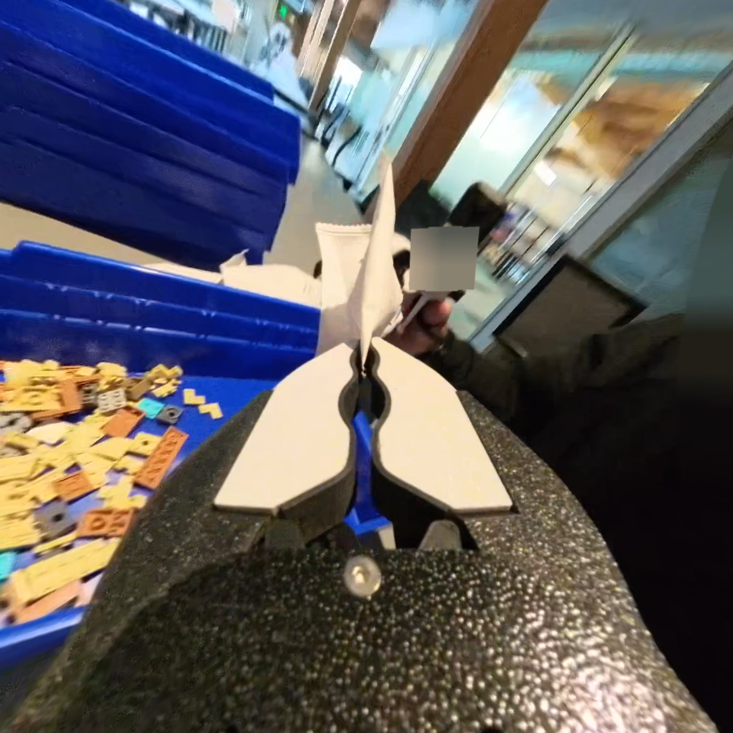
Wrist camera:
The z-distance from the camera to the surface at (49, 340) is 22.6 centimetres.
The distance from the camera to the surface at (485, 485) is 6.8 centimetres.
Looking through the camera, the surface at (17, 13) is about 24.9 centimetres away.
